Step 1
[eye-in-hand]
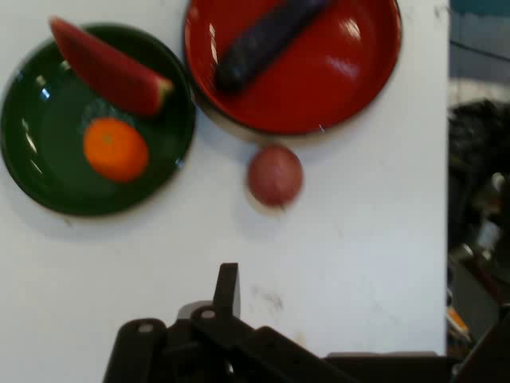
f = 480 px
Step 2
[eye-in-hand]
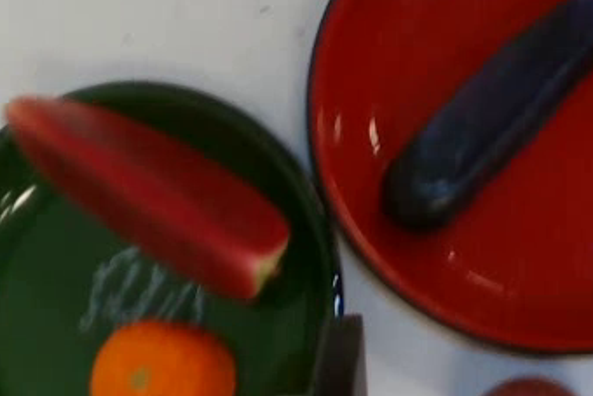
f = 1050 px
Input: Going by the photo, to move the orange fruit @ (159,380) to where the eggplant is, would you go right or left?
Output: right
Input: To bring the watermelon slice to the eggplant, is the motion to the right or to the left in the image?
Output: right
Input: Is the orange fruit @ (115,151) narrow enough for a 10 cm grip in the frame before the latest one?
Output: yes
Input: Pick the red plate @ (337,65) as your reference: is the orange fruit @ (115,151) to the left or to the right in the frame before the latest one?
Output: left
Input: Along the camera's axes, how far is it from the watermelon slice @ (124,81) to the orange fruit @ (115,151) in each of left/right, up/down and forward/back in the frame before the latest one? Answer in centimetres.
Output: 0.6 cm left, 7.4 cm down, 1.0 cm back
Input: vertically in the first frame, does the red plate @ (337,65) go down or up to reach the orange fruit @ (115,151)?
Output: down
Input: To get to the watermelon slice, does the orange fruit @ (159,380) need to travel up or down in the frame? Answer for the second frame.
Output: up
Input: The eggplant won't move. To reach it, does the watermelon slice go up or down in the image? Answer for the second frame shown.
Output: up
